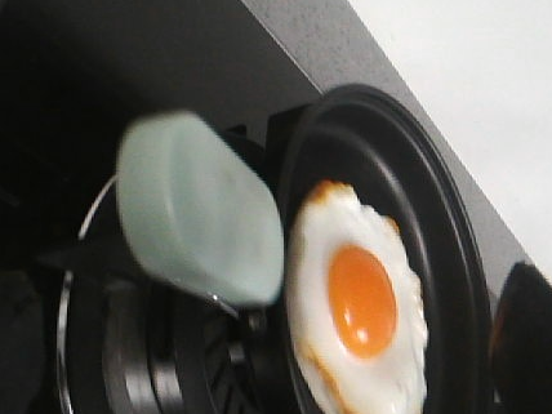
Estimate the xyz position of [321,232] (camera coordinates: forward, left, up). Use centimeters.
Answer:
(23.6, -1.7, -1.0)

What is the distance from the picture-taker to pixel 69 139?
239mm

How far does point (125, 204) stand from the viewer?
0.357ft

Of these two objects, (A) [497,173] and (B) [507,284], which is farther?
(A) [497,173]

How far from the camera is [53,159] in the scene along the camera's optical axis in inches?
9.12

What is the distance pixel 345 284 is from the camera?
9.26 inches

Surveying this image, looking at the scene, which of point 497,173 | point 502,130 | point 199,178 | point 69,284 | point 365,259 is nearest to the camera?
point 199,178

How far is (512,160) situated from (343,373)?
1.339 ft

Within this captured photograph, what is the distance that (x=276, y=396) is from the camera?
0.624ft

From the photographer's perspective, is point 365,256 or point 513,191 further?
point 513,191

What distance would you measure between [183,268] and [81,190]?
13.5 centimetres

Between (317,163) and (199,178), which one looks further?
(317,163)

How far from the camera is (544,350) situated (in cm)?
8.8

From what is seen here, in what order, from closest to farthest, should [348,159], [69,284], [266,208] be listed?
[266,208] → [69,284] → [348,159]

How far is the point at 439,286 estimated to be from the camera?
0.990ft

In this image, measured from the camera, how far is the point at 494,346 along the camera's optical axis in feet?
0.341

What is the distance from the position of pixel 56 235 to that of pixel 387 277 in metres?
0.127

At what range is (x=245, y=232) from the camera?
140mm

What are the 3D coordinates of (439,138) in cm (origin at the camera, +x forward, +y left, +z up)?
(55.8, -14.5, 6.1)

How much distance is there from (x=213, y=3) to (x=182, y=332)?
7.05 inches

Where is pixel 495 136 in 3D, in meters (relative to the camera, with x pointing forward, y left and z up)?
(0.550, -0.193, 0.062)

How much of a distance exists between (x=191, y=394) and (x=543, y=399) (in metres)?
0.162
